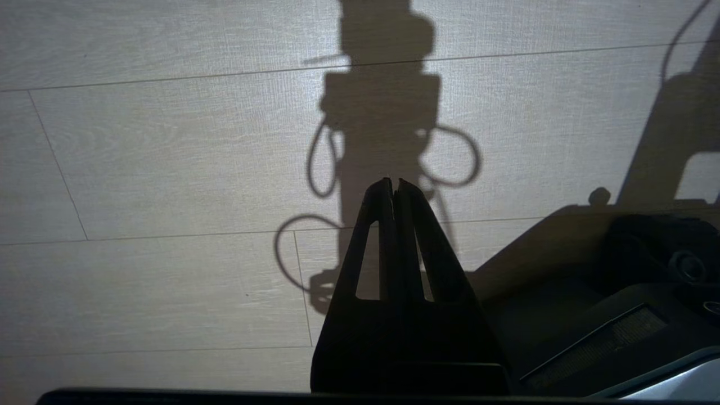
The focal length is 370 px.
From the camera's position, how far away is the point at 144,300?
0.534 meters

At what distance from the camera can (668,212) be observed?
458 mm

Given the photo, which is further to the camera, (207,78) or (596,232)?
(596,232)

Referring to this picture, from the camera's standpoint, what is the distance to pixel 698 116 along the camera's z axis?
1.356ft

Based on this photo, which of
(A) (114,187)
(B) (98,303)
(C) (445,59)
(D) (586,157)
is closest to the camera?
(C) (445,59)

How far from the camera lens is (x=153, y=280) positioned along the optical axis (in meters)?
0.520

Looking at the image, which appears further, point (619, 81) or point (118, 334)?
point (118, 334)

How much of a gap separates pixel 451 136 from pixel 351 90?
0.420 feet

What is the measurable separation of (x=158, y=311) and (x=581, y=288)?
1.946 ft

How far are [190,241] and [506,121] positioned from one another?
0.429 meters

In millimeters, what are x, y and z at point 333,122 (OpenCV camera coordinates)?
(-31, -100, 425)

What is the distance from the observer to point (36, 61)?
0.408 m

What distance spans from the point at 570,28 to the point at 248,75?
0.350m

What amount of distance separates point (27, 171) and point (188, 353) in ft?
1.097

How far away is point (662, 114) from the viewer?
41.3 centimetres

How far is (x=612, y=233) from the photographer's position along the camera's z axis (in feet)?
1.497

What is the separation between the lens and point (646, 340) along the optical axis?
0.875ft

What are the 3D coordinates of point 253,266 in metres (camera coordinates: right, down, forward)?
(-0.147, 0.080, 0.503)

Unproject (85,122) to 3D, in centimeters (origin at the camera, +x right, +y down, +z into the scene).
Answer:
(-33.0, -10.3, 43.4)

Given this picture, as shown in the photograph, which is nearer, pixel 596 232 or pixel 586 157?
pixel 586 157

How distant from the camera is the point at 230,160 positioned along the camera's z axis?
17.54 inches

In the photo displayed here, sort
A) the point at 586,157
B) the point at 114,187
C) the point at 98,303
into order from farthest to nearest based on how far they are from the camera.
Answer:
the point at 98,303 > the point at 114,187 > the point at 586,157

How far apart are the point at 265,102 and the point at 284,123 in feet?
0.105
